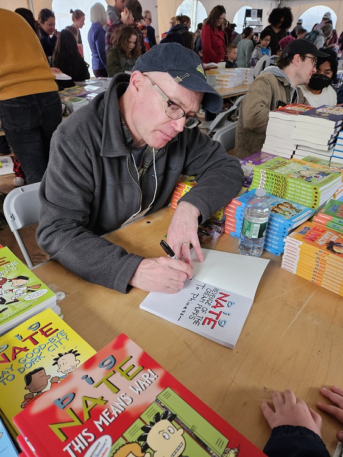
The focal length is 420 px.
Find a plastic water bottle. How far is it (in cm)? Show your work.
Pixel: (254, 225)
Edges: (249, 255), (261, 187)
Span in pixels = sqrt((261 - 249)^2 + (255 - 187)^2) = 69 px
Actual span ≈ 18.9 cm
Distance = focal length * actual span / span in pixels = 420 * 18.9 / 69 = 115.0 cm
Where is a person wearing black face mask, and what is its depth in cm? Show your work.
Pixel: (323, 81)
Edges: (315, 107), (331, 49)
Span in pixels = sqrt((331 - 315)^2 + (107 - 49)^2) = 60 px
Actual span ≈ 36.4 cm
Distance = focal length * actual span / span in pixels = 420 * 36.4 / 60 = 254.8 cm
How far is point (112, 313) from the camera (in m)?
0.971
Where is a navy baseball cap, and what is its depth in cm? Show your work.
Pixel: (181, 70)
Edges: (150, 49), (222, 99)
Span in pixels = sqrt((222 - 150)^2 + (99 - 49)^2) = 88 px
Actual span ≈ 22.9 cm
Distance = focal length * actual span / span in pixels = 420 * 22.9 / 88 = 109.3 cm
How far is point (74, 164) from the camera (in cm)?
112.7
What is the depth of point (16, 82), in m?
1.945
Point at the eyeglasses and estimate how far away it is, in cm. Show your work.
Pixel: (175, 109)
Edges: (144, 75), (194, 127)
Span in pixels = sqrt((194 - 144)^2 + (127 - 75)^2) = 72 px
Actual span ≈ 18.9 cm
Distance = focal length * actual span / span in pixels = 420 * 18.9 / 72 = 110.2 cm
